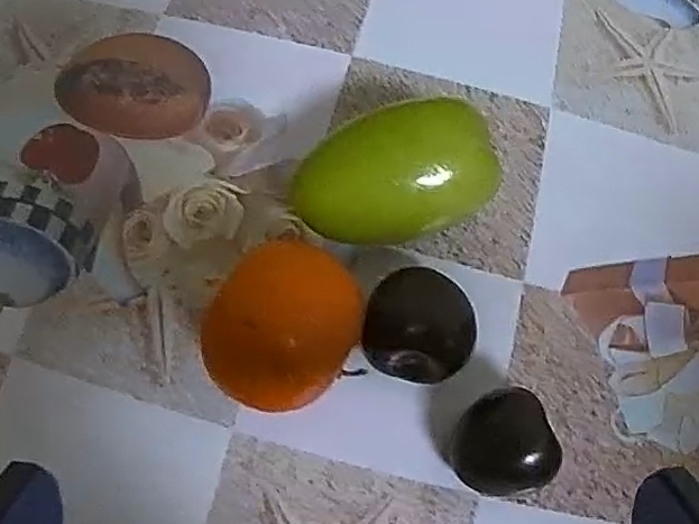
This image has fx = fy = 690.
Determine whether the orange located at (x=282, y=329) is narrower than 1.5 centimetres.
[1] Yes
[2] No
2
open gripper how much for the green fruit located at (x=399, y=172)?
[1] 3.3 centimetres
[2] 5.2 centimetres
1
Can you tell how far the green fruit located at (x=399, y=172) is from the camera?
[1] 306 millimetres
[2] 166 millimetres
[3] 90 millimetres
2
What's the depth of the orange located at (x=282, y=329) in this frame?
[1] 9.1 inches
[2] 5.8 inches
2
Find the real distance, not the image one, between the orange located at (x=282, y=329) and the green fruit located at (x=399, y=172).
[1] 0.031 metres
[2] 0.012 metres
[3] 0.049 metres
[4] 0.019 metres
3
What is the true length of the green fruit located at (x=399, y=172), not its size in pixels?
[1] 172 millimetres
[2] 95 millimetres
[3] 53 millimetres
3
